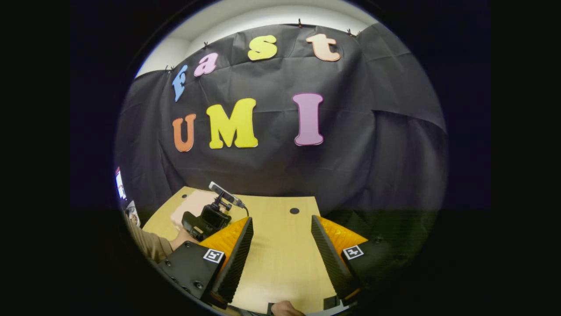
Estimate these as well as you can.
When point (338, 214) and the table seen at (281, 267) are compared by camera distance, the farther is point (338, 214).
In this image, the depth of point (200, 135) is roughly 33.6 inches.
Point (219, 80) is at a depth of 27.9 inches.
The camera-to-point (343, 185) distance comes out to 34.9 inches.
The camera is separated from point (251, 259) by 19.2 inches.
